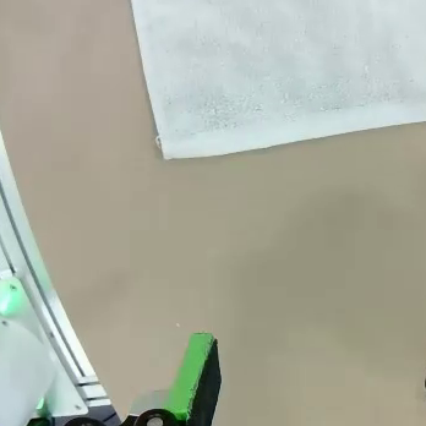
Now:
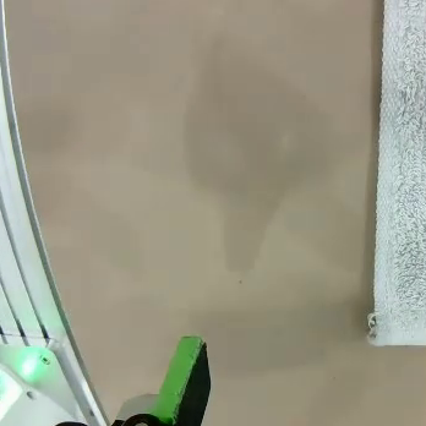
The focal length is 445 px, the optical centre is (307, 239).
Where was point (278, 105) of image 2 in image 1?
[94, 43]
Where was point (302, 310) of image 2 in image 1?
[125, 142]
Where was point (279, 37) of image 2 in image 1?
[89, 14]
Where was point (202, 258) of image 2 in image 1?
[74, 124]
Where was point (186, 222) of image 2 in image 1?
[64, 107]
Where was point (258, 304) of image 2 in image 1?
[103, 143]
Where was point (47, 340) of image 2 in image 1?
[12, 270]
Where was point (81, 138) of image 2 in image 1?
[15, 79]
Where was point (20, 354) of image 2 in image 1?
out of view
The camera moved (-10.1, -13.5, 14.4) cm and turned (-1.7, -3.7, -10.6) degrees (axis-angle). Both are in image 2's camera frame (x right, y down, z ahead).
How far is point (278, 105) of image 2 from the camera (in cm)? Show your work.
In image 1: (94, 43)
Lens distortion: too large to triangulate
Depth by eye ≈ 14.2 cm
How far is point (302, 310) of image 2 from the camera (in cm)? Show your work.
In image 1: (125, 142)
Lens distortion: too large to triangulate
Depth by eye ≈ 17.8 cm
